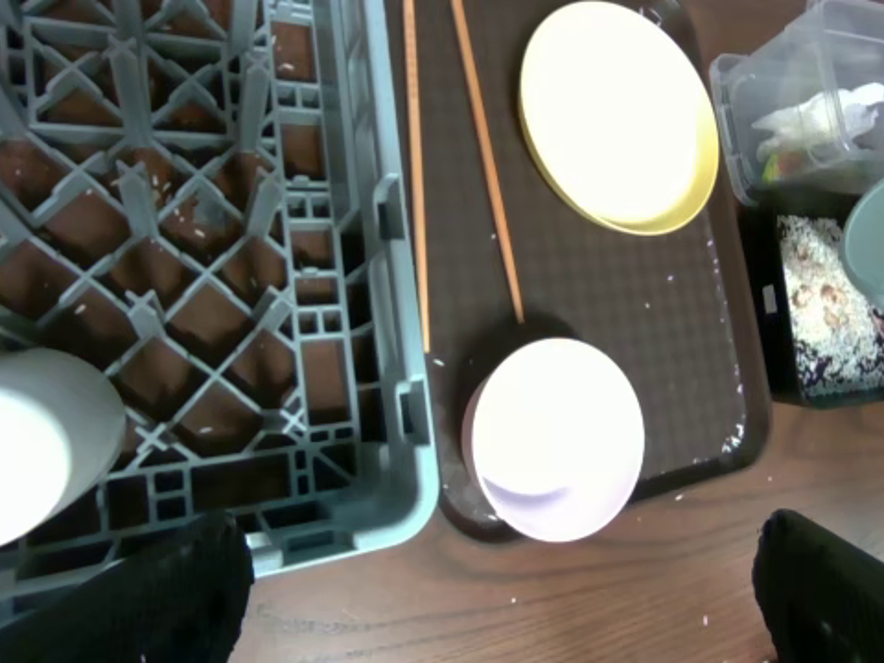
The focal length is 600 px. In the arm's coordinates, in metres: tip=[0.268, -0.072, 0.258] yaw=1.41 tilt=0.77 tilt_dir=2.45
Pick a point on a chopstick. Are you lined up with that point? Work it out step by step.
Chopstick: pixel (496, 205)
Where the gripper would land if lowered straight down: (277, 473)
Error right in the picture ≈ 0.129 m
Error up in the picture ≈ 0.178 m
Picture right, in the arm's axes = (cos(yaw), sin(yaw)) = (cos(1.41), sin(1.41)) = (0.160, 0.987)
Picture up, in the arm's axes = (-sin(yaw), cos(yaw)) = (-0.987, 0.160)
Move = error right × picture right + error up × picture up = 0.129 × (0.160, 0.987) + 0.178 × (-0.987, 0.160) = (-0.155, 0.156) m
New position = tip + move = (0.268, -0.072) + (-0.155, 0.156) = (0.113, 0.084) m
Distance to move = √((-0.155)² + 0.156²) = 0.220 m
Lined up (within 0.02 m)? 0.220 ≥ 0.02, so no
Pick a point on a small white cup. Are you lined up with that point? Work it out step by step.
Small white cup: pixel (13, 424)
Where the gripper would land if lowered straight down: (277, 473)
Error right in the picture ≈ -0.097 m
Error up in the picture ≈ 0.020 m
Picture right, in the arm's axes = (cos(yaw), sin(yaw)) = (cos(1.41), sin(1.41)) = (0.160, 0.987)
Picture up, in the arm's axes = (-sin(yaw), cos(yaw)) = (-0.987, 0.160)
Move = error right × picture right + error up × picture up = -0.097 × (0.160, 0.987) + 0.020 × (-0.987, 0.160) = (-0.035, -0.093) m
New position = tip + move = (0.268, -0.072) + (-0.035, -0.093) = (0.233, -0.165) m
Distance to move = √((-0.035)² + (-0.093)²) = 0.099 m
Lined up (within 0.02 m)? 0.099 ≥ 0.02, so no
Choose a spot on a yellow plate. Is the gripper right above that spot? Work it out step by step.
Yellow plate: pixel (614, 102)
Where the gripper would land if lowered straight down: (277, 473)
Error right in the picture ≈ 0.229 m
Error up in the picture ≈ 0.282 m
Picture right, in the arm's axes = (cos(yaw), sin(yaw)) = (cos(1.41), sin(1.41)) = (0.160, 0.987)
Picture up, in the arm's axes = (-sin(yaw), cos(yaw)) = (-0.987, 0.160)
Move = error right × picture right + error up × picture up = 0.229 × (0.160, 0.987) + 0.282 × (-0.987, 0.160) = (-0.242, 0.271) m
New position = tip + move = (0.268, -0.072) + (-0.242, 0.271) = (0.026, 0.199) m
Distance to move = √((-0.242)² + 0.271²) = 0.363 m
Lined up (within 0.02 m)? 0.363 ≥ 0.02, so no
